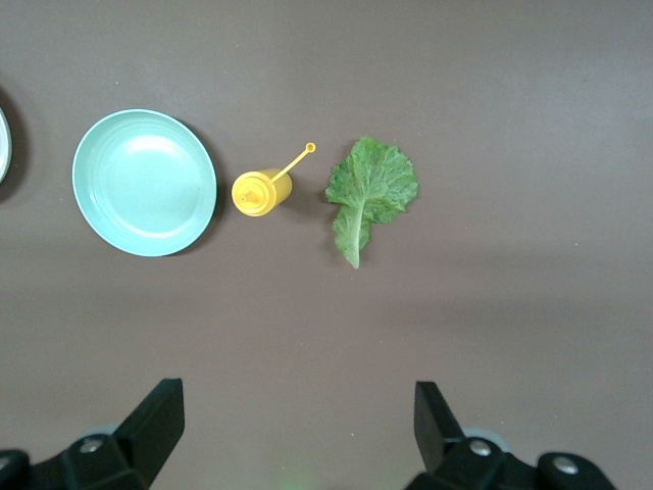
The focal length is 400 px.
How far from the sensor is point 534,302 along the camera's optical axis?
58.1cm

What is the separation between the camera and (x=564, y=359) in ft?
1.97

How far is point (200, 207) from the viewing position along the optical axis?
55.3 centimetres

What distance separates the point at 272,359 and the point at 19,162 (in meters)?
0.46

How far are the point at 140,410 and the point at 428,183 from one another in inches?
19.18

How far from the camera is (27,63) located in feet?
1.73

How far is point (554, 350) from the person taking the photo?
59.7 centimetres

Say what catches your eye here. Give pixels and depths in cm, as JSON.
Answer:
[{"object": "mint-green plate", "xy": [144, 181], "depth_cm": 55.2}, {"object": "green lettuce leaf", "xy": [367, 195], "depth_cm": 53.2}, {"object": "yellow squeeze bottle", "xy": [261, 191], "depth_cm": 40.4}]

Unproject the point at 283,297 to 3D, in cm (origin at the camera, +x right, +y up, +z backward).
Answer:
(-6.9, -7.6, -59.1)

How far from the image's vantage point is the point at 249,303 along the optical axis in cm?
59.5

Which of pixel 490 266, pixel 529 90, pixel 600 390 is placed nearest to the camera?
pixel 529 90

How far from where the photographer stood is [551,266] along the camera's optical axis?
0.57 meters

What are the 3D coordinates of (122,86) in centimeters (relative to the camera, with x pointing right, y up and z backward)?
(-27.9, 21.7, -53.0)

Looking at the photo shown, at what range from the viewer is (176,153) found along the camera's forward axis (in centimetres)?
54.1

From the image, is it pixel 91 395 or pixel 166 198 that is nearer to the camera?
pixel 166 198

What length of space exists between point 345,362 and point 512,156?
385mm

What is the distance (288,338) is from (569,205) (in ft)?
1.47

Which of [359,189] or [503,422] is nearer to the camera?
[359,189]
